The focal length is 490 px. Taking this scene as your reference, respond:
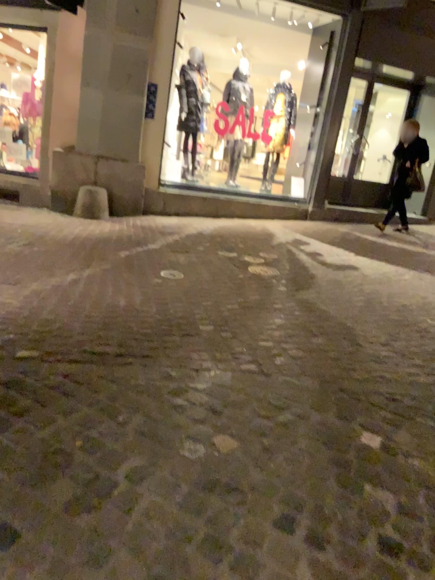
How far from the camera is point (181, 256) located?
484 cm

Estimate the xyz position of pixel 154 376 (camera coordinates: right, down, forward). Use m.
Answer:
(-0.29, 0.43, 2.28)

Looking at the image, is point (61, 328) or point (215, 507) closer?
point (215, 507)

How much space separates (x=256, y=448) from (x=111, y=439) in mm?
544

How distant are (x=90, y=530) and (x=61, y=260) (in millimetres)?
3131

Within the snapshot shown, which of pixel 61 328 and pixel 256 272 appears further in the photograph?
pixel 256 272

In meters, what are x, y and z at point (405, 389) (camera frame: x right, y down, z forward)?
(0.95, 0.53, 2.43)

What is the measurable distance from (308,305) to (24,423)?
2.33 meters

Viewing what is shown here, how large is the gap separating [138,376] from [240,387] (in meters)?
0.48

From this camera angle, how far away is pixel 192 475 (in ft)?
5.47

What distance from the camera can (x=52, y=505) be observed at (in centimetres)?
148

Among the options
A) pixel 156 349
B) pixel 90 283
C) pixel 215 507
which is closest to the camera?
pixel 215 507

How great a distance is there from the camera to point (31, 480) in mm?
1569

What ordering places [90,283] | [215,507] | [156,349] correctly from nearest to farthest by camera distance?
1. [215,507]
2. [156,349]
3. [90,283]

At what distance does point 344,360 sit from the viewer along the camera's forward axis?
2707 millimetres

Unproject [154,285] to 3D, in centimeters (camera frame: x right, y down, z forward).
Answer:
(-49, 1, 376)

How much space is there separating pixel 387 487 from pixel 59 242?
4036 mm

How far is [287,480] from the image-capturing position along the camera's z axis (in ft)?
5.58

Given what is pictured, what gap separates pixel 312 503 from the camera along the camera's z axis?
1.61 metres

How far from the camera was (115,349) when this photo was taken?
99.3 inches

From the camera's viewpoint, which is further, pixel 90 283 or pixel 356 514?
pixel 90 283

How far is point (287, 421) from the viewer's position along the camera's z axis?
2.03 metres

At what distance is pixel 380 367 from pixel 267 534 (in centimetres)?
145
